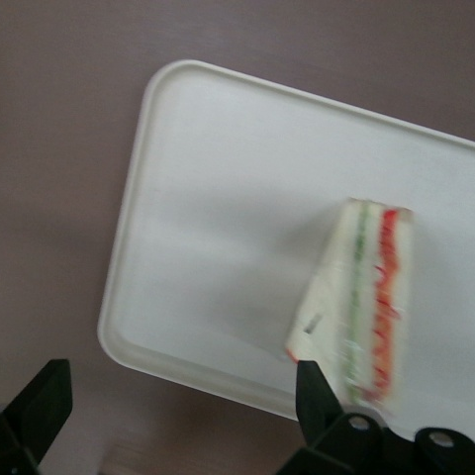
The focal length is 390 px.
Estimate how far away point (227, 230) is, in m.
0.314
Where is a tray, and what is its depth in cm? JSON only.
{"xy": [222, 218], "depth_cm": 31.1}
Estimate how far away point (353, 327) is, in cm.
24.9
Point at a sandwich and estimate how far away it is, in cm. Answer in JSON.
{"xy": [365, 298], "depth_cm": 24.7}
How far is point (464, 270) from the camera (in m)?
0.300
